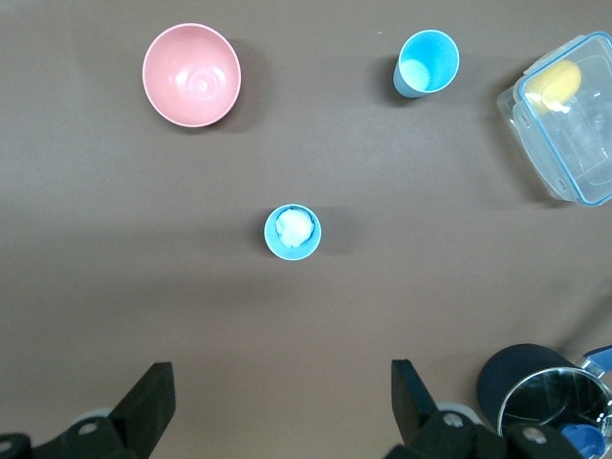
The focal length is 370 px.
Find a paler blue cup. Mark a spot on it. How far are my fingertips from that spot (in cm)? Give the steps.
Where the fingertips would meet: pixel (283, 365), depth ≈ 16.4 cm
Paler blue cup: pixel (427, 61), depth ≈ 52.8 cm
Forward = object depth - fingertip depth = 52.8 - 16.4 = 36.4 cm
Right of the fingertips ≈ 18.3 cm
Down from the fingertips ≈ -30.3 cm
Straight-line distance = √(forward² + right² + down²) = √(36.4² + 18.3² + (-30.3)²) = 50.8 cm
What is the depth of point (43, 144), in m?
0.56
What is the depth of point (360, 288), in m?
0.59
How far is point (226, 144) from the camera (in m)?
0.56
